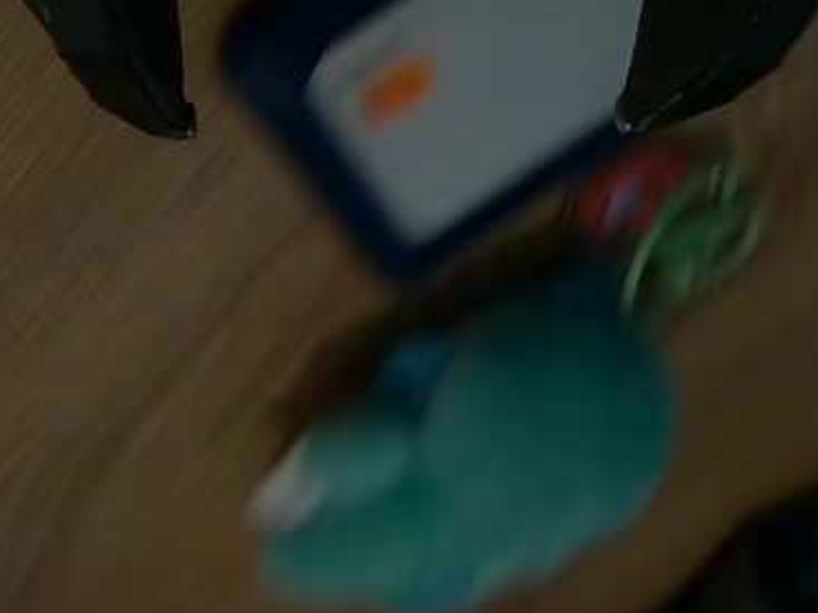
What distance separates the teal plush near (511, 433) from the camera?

19.5 centimeters

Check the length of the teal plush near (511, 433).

10.6 centimeters

